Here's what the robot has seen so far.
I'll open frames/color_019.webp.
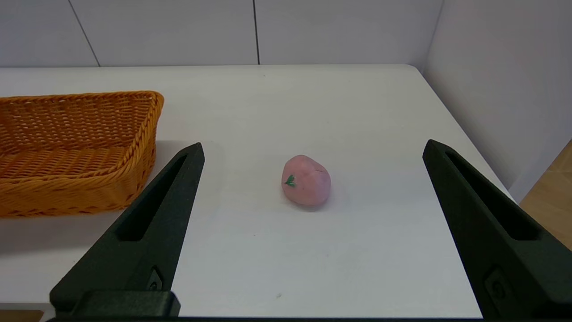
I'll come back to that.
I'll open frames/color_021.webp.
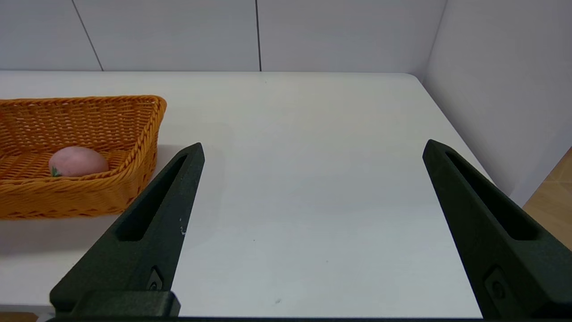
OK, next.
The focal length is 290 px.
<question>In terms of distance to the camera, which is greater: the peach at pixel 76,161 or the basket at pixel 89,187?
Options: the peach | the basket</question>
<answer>the peach</answer>
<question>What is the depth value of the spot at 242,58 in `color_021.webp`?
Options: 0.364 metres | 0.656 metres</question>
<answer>0.656 metres</answer>
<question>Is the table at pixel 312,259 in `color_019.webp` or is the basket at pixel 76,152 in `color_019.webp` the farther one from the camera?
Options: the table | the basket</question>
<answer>the basket</answer>
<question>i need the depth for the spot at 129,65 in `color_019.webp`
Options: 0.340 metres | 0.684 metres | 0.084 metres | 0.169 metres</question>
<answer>0.684 metres</answer>
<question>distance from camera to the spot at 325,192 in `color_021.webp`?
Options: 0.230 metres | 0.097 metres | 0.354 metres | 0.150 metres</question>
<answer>0.354 metres</answer>
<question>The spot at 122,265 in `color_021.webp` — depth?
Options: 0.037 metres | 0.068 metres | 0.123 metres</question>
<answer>0.068 metres</answer>
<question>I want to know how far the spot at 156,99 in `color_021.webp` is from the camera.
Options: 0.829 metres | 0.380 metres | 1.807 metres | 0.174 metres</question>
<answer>0.380 metres</answer>
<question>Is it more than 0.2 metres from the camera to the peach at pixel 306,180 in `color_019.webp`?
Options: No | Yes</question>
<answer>Yes</answer>
